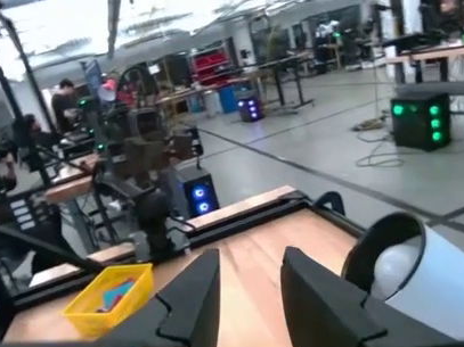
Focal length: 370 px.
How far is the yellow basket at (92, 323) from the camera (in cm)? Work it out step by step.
Actual span ≈ 17.3 cm
Opposite edges: (77, 331), (149, 264)
Span in the image = √((149 − 77)² + (331 − 264)²) = 98 px
Depth = focal length × actual span / span in the image = 370 × 17.3 / 98 = 65.3 cm
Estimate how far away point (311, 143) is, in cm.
453.6
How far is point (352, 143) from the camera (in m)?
4.104
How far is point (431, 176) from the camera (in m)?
2.858
